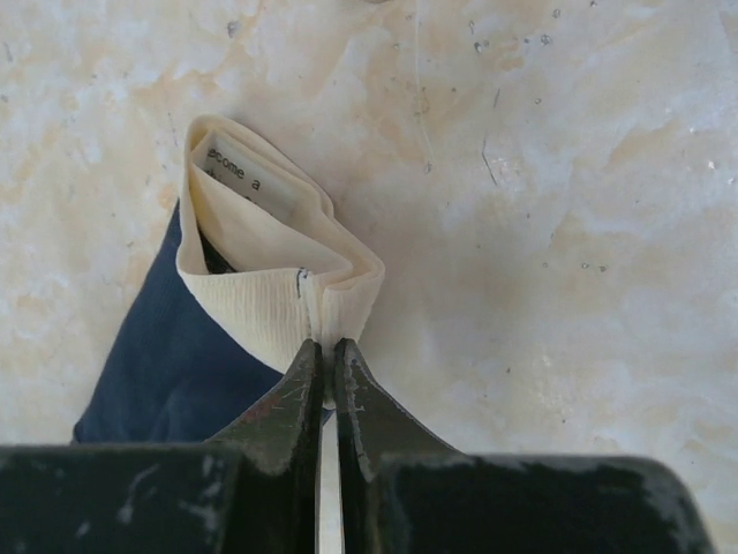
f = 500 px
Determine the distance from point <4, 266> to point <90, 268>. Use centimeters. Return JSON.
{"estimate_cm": 8.7}
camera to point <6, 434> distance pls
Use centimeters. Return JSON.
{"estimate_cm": 36.6}
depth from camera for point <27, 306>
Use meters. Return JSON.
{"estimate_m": 0.313}
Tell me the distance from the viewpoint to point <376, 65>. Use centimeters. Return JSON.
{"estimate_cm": 18.3}
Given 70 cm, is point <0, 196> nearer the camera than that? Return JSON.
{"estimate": true}
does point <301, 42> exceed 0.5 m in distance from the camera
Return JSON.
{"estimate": false}
